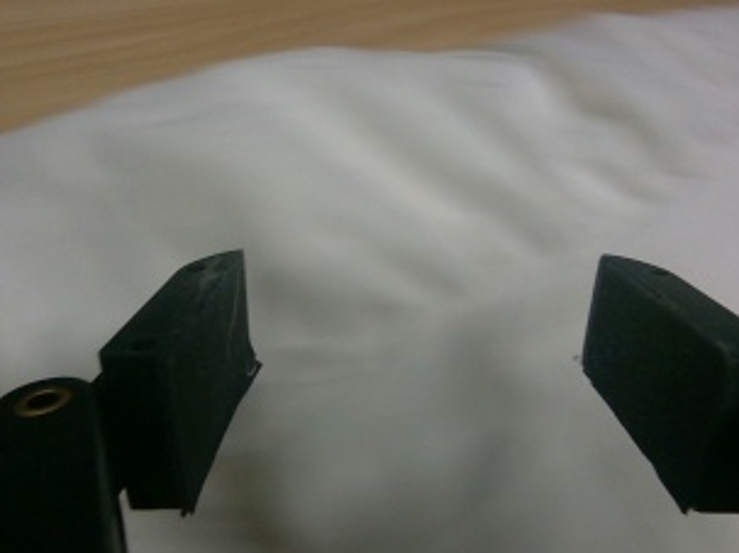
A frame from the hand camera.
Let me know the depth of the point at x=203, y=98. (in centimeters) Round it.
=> 23
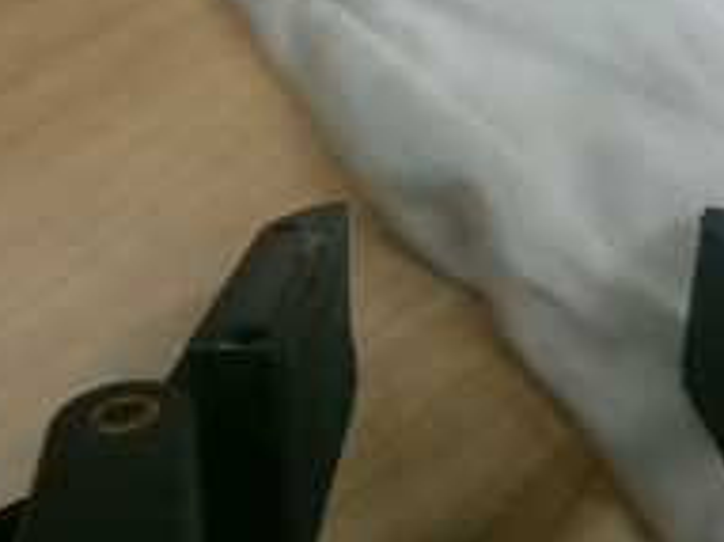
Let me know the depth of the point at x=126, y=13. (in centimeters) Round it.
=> 15
